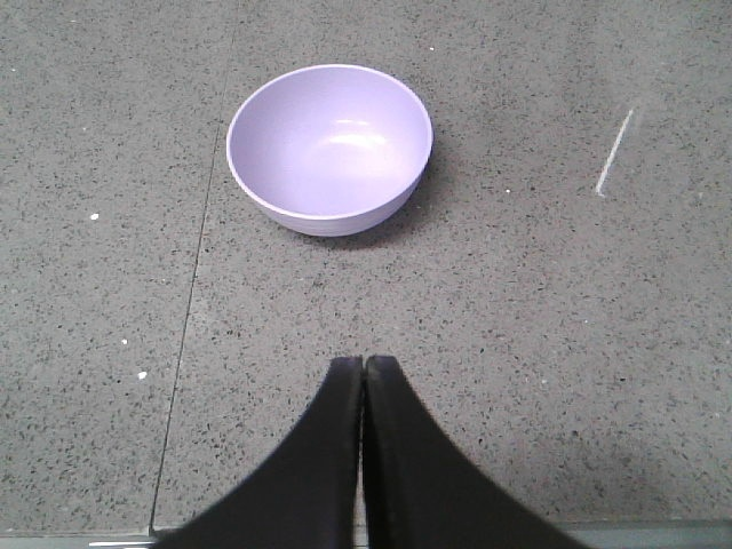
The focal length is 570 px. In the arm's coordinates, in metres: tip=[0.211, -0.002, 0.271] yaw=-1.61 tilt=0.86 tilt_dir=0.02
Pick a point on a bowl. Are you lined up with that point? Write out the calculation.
Bowl: at (328, 143)
Going straight down, the gripper lands at: (382, 495)
Gap right in the picture ≈ -0.038 m
Gap up in the picture ≈ 0.240 m
Picture right, in the arm's axes = (cos(yaw), sin(yaw)) = (cos(-1.61), sin(-1.61)) = (-0.039, -0.999)
Picture up, in the arm's axes = (-sin(yaw), cos(yaw)) = (0.999, -0.039)
Move = gap right × picture right + gap up × picture up = -0.038 × (-0.039, -0.999) + 0.240 × (0.999, -0.039) = (0.241, 0.029) m
Target = tip + move = (0.211, -0.002) + (0.241, 0.029) = (0.452, 0.027) m
Distance to move = √(0.241² + 0.029²) = 0.243 m
Lined up (within 0.02 m)? 0.243 ≥ 0.02, so no
